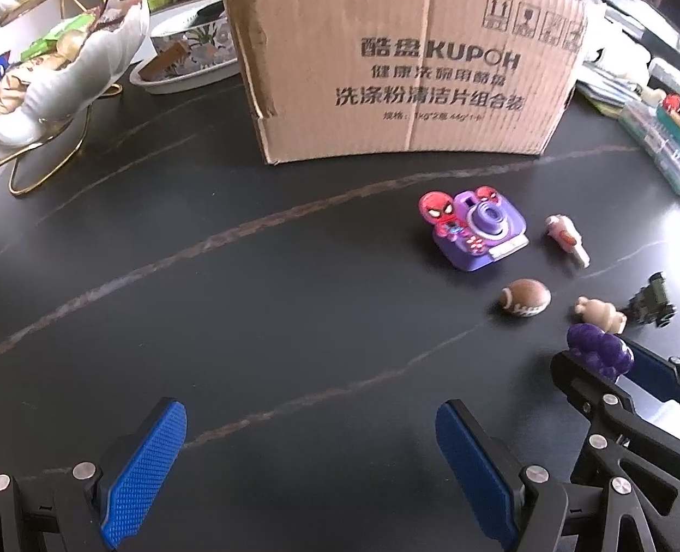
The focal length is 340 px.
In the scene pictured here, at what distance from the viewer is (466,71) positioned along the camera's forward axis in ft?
0.573

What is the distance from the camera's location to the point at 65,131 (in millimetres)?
318

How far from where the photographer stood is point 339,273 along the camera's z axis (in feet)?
0.614

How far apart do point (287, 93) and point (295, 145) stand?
4.4 cm

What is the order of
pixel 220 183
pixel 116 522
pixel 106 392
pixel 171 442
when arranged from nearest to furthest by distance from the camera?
pixel 116 522 < pixel 171 442 < pixel 106 392 < pixel 220 183

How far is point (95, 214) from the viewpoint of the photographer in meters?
0.223

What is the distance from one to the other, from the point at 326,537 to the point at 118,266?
0.688 feet

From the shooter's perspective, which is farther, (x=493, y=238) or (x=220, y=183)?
(x=220, y=183)

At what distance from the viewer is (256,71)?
0.162 m

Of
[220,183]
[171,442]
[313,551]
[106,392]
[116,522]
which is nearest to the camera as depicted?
[116,522]

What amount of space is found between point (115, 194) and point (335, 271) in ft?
0.668

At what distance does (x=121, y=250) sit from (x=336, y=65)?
18.7 cm

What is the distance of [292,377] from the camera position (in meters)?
0.158

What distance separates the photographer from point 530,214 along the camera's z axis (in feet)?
0.693

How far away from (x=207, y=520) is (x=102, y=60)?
372 millimetres

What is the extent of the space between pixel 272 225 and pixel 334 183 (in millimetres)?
52

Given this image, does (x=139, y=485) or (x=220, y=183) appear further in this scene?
(x=220, y=183)

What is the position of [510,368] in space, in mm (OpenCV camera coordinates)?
(91, 46, 157)

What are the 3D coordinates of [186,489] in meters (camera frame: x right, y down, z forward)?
(-0.073, 0.103, 0.127)

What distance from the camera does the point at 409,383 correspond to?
0.156 metres

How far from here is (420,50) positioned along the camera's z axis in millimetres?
161

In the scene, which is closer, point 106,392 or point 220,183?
point 106,392

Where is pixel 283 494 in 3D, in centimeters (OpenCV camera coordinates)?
(-2.4, 9.9, 12.8)
